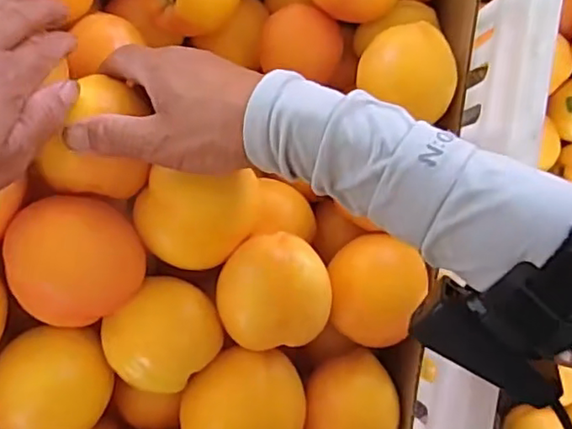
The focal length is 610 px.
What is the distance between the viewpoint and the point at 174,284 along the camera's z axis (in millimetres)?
354

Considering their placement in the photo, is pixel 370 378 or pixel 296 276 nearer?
pixel 296 276

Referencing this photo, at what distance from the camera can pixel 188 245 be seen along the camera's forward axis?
345 millimetres

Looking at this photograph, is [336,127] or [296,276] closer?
[336,127]

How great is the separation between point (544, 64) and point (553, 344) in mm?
156

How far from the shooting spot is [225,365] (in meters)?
0.356

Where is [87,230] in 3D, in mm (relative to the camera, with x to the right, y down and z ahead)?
(-107, 9, 320)

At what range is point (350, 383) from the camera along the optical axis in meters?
0.373

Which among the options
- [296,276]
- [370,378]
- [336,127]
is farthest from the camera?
[370,378]

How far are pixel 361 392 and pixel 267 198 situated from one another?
13.0 centimetres

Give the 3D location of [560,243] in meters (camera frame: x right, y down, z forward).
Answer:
(0.104, 0.011, 0.240)

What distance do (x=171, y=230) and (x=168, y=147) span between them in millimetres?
64

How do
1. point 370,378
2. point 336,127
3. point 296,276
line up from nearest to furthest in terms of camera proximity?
point 336,127 < point 296,276 < point 370,378

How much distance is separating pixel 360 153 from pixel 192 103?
85 mm

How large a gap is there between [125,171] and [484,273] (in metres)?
0.193

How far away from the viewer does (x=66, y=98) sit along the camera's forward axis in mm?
312

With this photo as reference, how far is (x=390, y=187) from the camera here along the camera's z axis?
0.260m

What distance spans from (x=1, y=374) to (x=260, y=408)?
148 millimetres

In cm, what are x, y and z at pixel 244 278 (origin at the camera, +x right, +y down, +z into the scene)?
(-2.5, 3.7, 34.8)

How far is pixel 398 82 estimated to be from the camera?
1.256 ft

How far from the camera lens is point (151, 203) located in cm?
33.7

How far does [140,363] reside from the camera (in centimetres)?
34.4
